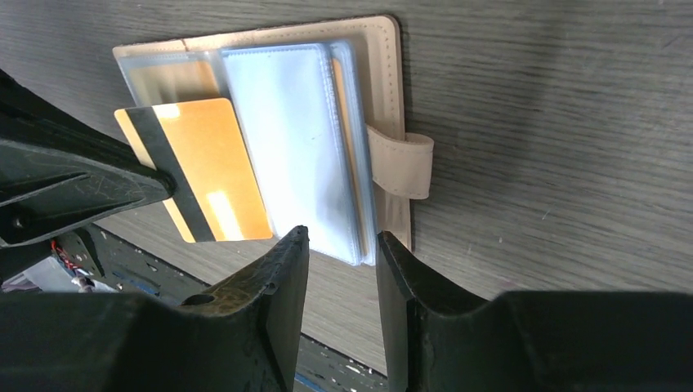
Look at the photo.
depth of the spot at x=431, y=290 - 8.3 centimetres
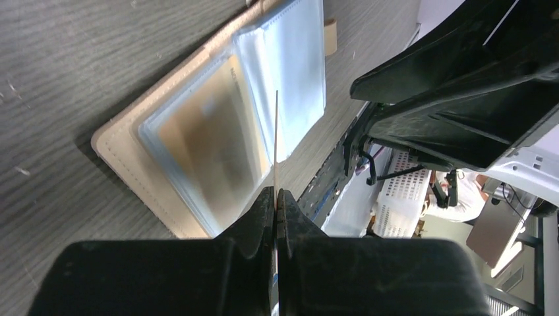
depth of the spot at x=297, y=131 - 20.3 centimetres
